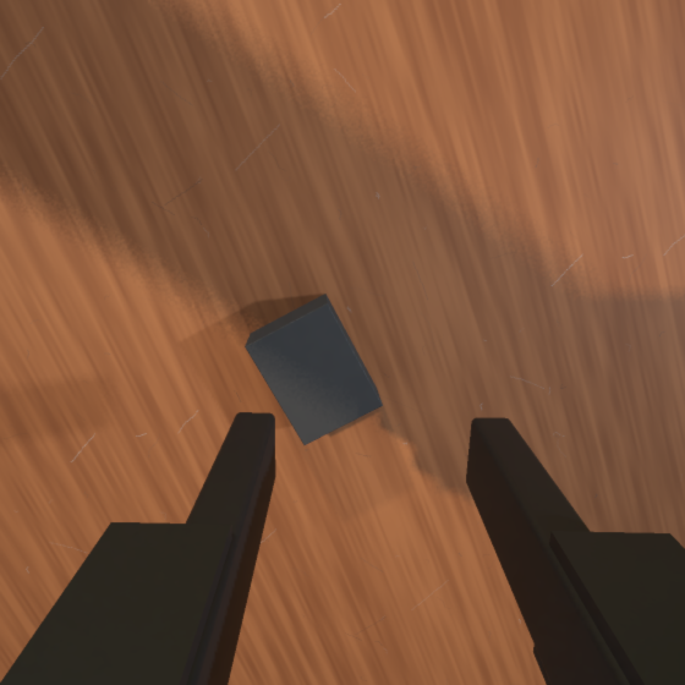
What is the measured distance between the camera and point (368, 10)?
20.9cm

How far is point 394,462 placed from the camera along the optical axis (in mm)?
261

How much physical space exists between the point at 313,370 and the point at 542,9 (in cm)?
17.0

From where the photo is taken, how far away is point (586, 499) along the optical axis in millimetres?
272

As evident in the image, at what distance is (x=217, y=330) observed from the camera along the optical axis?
239 mm

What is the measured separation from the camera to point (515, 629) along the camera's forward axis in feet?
0.954

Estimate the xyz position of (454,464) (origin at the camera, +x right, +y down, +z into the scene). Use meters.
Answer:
(0.055, 0.059, 0.263)

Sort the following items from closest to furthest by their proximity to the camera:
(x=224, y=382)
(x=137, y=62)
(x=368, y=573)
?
(x=137, y=62) → (x=224, y=382) → (x=368, y=573)

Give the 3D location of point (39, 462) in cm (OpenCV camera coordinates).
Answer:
(-14.1, 5.6, 25.0)

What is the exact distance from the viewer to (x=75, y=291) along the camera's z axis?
0.231 metres

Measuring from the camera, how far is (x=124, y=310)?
234mm

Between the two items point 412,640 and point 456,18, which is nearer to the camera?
point 456,18

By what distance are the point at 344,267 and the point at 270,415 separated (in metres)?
0.105

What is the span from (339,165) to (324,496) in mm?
154

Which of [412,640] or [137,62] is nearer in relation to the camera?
[137,62]

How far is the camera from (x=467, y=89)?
21.9 cm

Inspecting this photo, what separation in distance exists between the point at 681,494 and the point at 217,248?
259 mm
